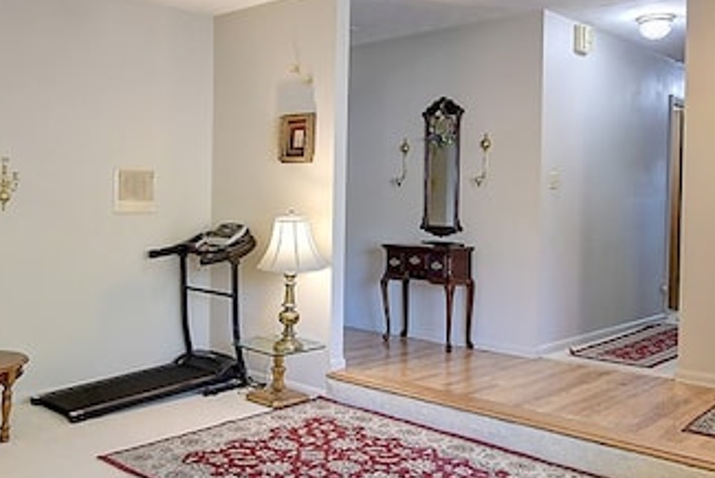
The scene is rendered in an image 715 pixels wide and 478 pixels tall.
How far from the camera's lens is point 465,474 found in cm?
359

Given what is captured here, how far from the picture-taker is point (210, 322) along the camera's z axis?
5.57m

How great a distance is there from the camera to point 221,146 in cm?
546

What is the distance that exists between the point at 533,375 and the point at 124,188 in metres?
2.99

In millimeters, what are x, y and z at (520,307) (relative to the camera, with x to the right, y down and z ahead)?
(1175, 495, 5656)

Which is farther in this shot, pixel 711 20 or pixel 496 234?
pixel 496 234

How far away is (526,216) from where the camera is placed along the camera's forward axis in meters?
5.60

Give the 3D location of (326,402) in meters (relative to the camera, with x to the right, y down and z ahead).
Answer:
(-0.21, 1.02, 4.76)

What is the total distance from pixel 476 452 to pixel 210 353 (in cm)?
219

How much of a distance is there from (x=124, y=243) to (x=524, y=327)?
2.95 meters

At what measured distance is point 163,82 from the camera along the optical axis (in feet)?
17.0

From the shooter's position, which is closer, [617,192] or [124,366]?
[124,366]

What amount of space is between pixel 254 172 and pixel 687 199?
285 centimetres

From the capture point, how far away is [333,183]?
190 inches

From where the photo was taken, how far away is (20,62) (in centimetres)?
437

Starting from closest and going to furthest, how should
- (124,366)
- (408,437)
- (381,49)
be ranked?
(408,437) < (124,366) < (381,49)

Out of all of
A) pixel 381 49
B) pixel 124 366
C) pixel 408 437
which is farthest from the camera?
pixel 381 49

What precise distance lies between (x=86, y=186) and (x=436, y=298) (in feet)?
9.44

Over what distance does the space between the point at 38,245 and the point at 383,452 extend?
2.47 meters

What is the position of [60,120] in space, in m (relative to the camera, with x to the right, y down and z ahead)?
(-1.90, -0.76, 4.59)

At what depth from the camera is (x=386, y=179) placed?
6.36 metres

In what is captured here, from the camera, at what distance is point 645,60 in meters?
6.73

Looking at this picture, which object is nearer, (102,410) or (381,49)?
(102,410)
